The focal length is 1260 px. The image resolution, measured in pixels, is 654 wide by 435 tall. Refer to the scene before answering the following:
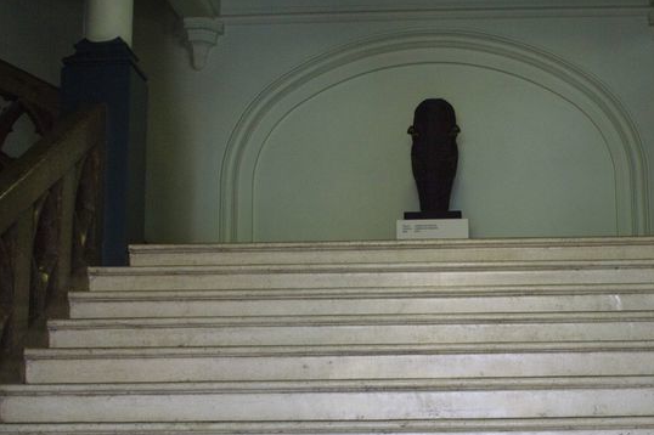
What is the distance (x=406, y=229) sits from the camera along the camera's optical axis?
8642 mm

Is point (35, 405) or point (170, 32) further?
point (170, 32)

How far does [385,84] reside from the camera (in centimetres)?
998

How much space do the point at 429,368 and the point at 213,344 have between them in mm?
990

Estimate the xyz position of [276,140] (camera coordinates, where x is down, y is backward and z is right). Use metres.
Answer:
(-0.60, -10.01, -0.39)

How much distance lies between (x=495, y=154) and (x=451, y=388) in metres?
5.31

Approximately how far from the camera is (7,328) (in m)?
5.34

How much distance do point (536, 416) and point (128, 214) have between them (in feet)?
9.65

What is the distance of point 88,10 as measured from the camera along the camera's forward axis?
7.26 metres

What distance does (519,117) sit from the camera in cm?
984

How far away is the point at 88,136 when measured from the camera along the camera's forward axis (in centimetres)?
665

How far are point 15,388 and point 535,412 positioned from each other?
79.3 inches

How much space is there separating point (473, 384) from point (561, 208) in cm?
518

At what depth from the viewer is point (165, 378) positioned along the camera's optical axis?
17.0 feet

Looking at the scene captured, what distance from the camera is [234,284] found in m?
6.09

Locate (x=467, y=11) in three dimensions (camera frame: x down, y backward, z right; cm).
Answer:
(-160, -979, 109)

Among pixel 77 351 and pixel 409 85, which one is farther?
pixel 409 85

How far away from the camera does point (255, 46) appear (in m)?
9.96

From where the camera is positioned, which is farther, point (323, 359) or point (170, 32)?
point (170, 32)

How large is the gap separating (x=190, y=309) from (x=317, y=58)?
4469mm

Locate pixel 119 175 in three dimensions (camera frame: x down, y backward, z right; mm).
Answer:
(-219, -6857, -1095)
